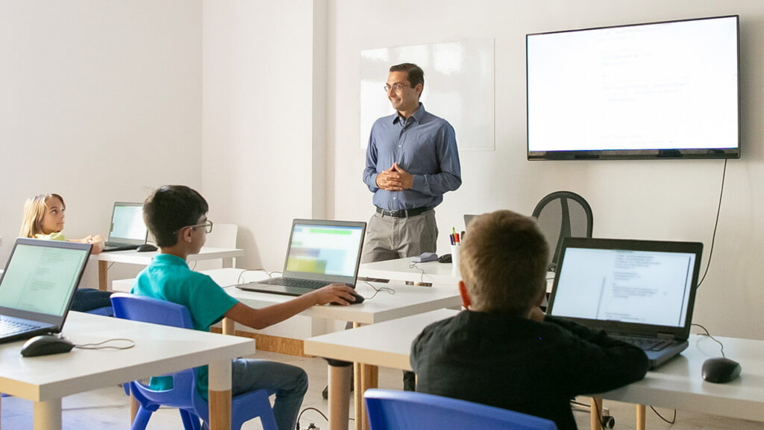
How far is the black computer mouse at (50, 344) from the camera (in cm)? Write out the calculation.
Edge pixels: (20, 352), (74, 344)
Real size ≈ 12.9 cm
Size in the image = √((74 − 20)² + (352 − 344)²) = 55 px
Focal length ≈ 800 px
Depth = focal length × real size / size in the image = 800 × 12.9 / 55 = 187.6 cm
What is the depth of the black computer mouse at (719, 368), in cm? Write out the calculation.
Edge pixels: (701, 370), (741, 370)
Real size ≈ 8.1 cm
Size in the image = 741 − 701 = 40 px
Depth = focal length × real size / size in the image = 800 × 8.1 / 40 = 162.0 cm
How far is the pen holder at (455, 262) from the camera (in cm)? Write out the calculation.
Edge pixels: (455, 244), (455, 275)
Real size ≈ 13.6 cm
Size in the image = 275 − 244 = 31 px
Depth = focal length × real size / size in the image = 800 × 13.6 / 31 = 351.0 cm
